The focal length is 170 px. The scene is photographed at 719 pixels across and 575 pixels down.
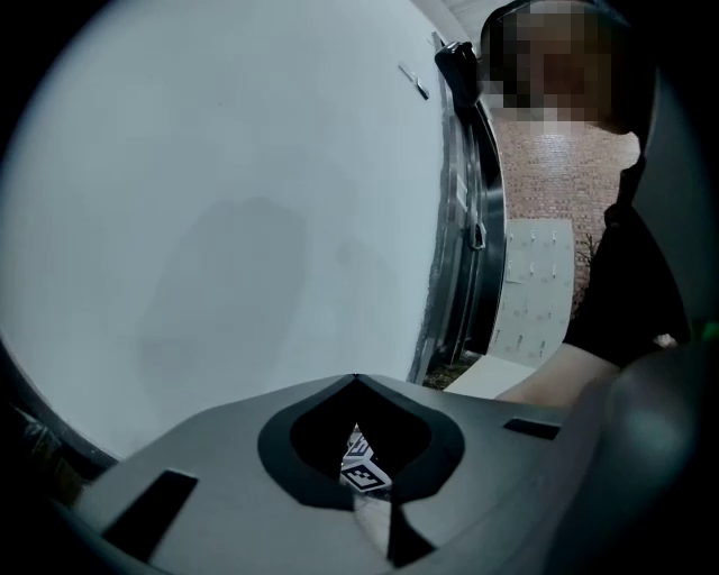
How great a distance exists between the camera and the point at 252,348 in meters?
0.208

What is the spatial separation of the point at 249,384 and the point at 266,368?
1.42 inches

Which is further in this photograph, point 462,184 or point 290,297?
point 462,184

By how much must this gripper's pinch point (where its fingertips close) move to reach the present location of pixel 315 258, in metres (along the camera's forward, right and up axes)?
(0.149, -0.076, 0.092)

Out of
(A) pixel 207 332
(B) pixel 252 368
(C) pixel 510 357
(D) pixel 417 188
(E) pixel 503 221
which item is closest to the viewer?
(A) pixel 207 332

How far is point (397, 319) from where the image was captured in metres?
0.406

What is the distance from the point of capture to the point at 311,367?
268 mm

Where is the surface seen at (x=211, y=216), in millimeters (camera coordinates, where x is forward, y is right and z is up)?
(165, -184, 84)

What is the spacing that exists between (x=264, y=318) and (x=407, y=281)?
32.8 cm

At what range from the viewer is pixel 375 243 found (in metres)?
0.334

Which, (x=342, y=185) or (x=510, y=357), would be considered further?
(x=510, y=357)

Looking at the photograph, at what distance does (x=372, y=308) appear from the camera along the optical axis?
0.345 meters

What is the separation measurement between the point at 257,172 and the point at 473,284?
5.407ft

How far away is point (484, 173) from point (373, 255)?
2669 mm

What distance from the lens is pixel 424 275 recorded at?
1.546 feet

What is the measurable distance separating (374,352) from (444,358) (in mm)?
1153

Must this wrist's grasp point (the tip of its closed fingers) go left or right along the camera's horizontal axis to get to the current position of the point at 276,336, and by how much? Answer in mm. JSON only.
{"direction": "left", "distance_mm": 128}

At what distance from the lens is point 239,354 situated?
0.197 m

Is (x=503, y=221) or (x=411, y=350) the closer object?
(x=411, y=350)

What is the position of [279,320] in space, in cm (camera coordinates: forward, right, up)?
(23.1, -11.6, -5.4)

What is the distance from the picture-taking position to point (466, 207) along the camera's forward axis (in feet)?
3.999

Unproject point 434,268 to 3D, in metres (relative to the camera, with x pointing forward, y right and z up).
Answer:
(0.501, 0.235, 0.045)

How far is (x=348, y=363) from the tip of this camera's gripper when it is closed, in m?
0.234

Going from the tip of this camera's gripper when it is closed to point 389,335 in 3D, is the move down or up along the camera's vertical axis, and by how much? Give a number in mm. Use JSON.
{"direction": "down", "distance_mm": 71}

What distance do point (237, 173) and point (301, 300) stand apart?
20.4 cm

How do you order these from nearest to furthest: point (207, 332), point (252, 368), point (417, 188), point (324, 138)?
point (207, 332), point (252, 368), point (324, 138), point (417, 188)

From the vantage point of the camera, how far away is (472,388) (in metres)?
0.821
